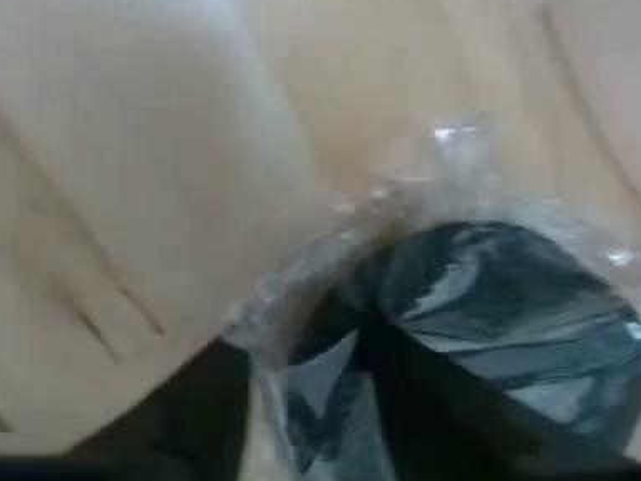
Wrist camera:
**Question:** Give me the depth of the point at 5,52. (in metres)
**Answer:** 0.083 m

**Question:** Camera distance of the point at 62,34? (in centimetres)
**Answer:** 8.5 cm

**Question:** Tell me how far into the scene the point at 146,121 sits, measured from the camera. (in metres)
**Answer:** 0.093 m

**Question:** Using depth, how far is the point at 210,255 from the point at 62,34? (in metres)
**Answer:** 0.045 m

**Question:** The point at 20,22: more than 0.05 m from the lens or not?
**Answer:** yes

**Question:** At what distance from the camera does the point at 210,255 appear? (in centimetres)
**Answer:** 10.3 cm

